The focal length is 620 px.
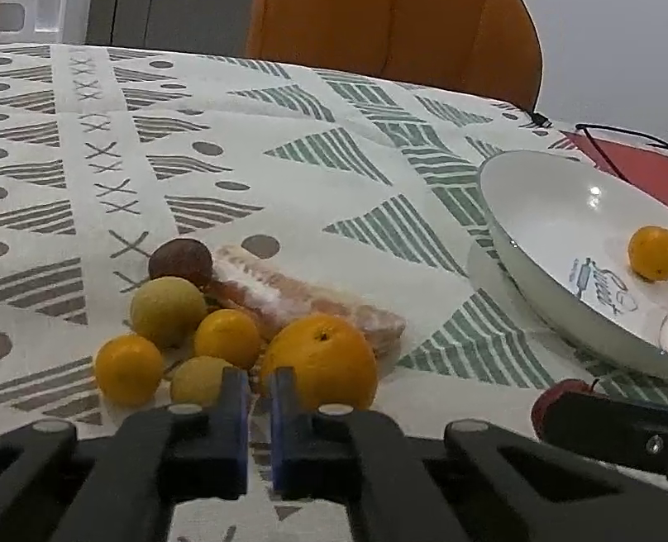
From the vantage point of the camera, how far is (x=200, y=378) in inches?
7.49

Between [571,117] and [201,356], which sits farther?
[571,117]

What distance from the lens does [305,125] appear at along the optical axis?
415 mm

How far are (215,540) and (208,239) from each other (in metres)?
0.148

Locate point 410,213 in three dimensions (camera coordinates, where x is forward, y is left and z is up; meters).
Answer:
(0.356, -0.044, 0.033)

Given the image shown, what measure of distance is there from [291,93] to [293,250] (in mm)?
202

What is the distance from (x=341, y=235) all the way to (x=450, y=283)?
2.39 inches

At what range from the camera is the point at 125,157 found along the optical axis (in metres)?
0.323

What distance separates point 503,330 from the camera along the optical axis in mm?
290

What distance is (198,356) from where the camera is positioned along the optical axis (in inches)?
8.23

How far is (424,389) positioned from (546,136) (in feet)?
1.223

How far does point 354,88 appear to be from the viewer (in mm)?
513

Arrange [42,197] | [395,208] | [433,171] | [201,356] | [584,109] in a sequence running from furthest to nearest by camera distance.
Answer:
[584,109] > [433,171] > [395,208] > [42,197] > [201,356]

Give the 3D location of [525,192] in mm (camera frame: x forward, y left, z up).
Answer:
(380, -123, 49)

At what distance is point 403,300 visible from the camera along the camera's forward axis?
11.38 inches

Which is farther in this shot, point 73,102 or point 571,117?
point 571,117

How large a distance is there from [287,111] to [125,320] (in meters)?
0.238

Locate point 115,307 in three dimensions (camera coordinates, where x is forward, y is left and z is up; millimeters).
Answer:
(233, 85, -15)

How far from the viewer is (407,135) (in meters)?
0.452

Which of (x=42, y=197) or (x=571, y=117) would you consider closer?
(x=42, y=197)

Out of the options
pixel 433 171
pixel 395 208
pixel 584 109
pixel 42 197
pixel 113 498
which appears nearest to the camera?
pixel 113 498

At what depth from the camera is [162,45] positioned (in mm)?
1592

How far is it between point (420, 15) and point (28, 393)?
782mm
